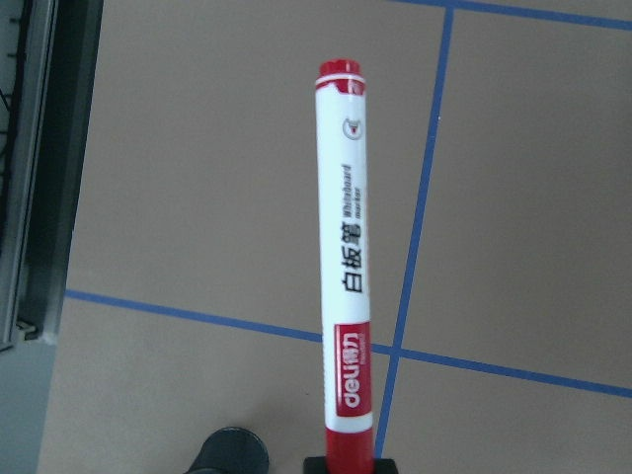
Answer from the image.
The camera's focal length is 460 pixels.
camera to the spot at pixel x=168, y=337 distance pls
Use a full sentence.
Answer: The camera is separated from the spot at pixel x=168, y=337 by 535 mm.
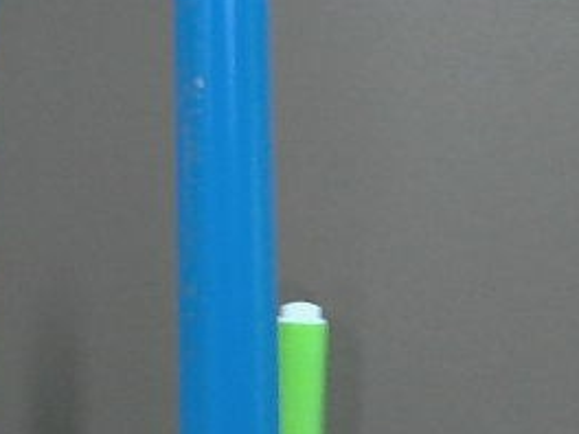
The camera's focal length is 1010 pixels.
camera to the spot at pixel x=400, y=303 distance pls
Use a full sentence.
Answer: The camera is separated from the spot at pixel x=400, y=303 by 330 mm.
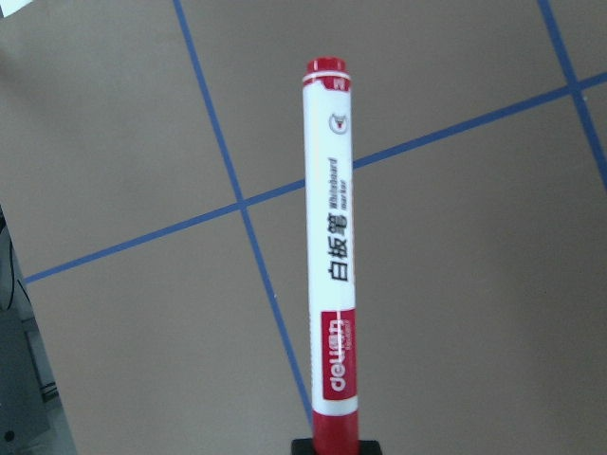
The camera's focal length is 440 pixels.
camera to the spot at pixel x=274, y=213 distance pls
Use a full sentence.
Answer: The camera is separated from the spot at pixel x=274, y=213 by 562 mm.
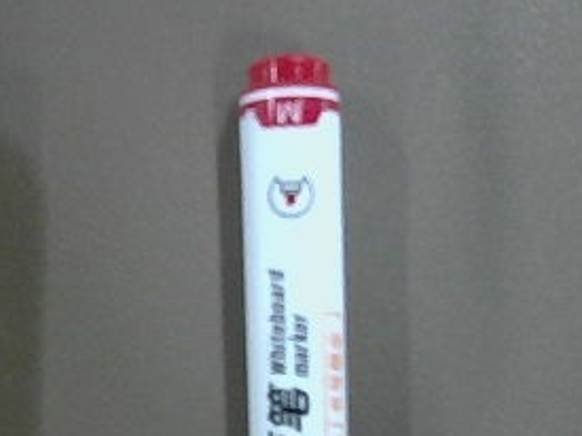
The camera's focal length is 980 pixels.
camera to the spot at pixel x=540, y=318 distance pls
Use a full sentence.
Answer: The camera is separated from the spot at pixel x=540, y=318 by 164 mm.
